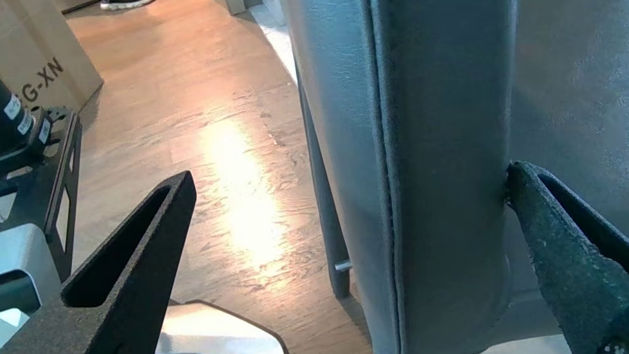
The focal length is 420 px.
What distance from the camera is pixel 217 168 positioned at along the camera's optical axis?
43.84 inches

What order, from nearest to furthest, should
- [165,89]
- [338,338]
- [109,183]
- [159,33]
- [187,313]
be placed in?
[187,313] < [338,338] < [109,183] < [165,89] < [159,33]

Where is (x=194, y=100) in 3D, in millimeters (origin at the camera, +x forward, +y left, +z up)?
(1382, 401, 255)

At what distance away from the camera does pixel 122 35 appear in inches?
74.04

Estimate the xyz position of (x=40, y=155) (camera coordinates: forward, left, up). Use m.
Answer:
(0.445, 0.298, 0.023)

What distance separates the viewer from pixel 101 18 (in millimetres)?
2091

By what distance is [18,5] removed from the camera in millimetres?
1210

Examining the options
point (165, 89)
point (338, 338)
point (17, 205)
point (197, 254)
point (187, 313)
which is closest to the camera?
point (17, 205)

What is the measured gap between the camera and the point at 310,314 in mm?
749

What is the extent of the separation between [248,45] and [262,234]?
0.925m

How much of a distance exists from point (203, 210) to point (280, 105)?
428 millimetres

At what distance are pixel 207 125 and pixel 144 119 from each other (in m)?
0.248

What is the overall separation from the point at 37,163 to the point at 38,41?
42.56 inches

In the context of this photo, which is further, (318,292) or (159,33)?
(159,33)

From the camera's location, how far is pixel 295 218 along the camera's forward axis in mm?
925

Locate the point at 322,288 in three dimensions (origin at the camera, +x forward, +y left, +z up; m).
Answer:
(0.781, -0.016, -0.215)

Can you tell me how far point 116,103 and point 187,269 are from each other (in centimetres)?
83.1

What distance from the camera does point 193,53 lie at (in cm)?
162.4

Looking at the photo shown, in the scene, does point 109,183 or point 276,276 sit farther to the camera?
point 109,183

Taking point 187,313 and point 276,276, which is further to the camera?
point 276,276

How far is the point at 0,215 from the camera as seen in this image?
423mm

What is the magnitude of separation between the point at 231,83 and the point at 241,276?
2.553 feet

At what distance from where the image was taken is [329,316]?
0.738 meters
